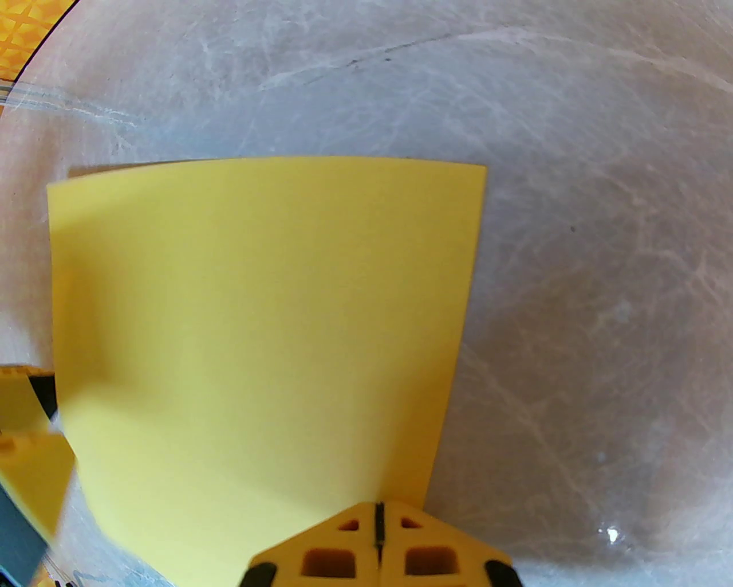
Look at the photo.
Is the gap between the camera and the spot at pixel [623, 531] smaller than 7 in?
Answer: yes
Compared with the spot at pixel [503, 511], is the spot at pixel [90, 198] closer to the camera?
Answer: no
Does the spot at pixel [345, 69] sit beyond the 1.5 in mark from the camera?
Answer: yes
Tell me the distance from the viewpoint to the spot at pixel [507, 523]. (in inches) Roughly is fine.
Answer: around 3 in
